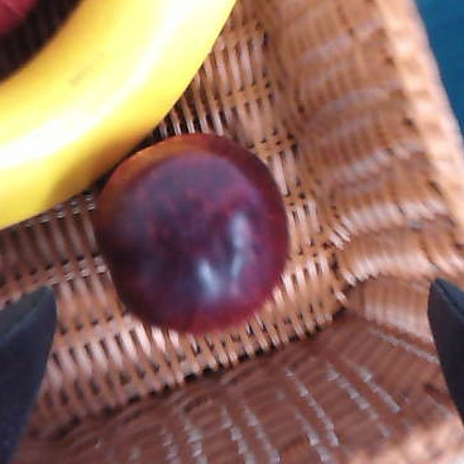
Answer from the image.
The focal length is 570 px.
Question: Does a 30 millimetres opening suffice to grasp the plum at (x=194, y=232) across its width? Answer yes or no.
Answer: No

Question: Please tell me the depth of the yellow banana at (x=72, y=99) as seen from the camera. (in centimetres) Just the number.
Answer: 16.8

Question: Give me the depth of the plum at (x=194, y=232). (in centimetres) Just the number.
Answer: 15.3

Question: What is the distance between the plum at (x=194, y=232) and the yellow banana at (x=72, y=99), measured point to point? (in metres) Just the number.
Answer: 0.055

